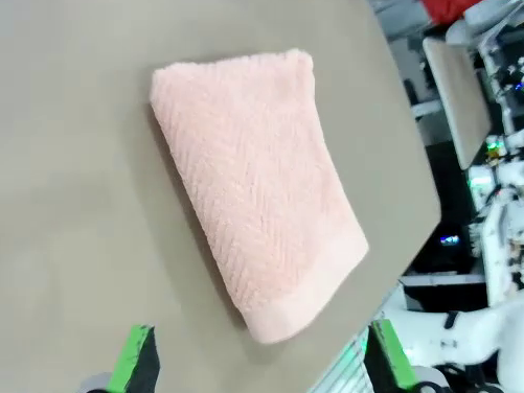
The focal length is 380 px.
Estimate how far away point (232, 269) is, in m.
0.324
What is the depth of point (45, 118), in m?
0.255
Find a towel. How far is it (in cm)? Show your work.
Pixel: (258, 185)
Opposite edges: (225, 60), (305, 326)
Size in pixels = √((305 - 225)² + (326 - 60)²) = 278 px
Real size ≈ 26.0 cm
Depth = focal length × real size / size in pixels = 380 × 26.0 / 278 = 35.5 cm
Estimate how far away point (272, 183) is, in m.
0.353
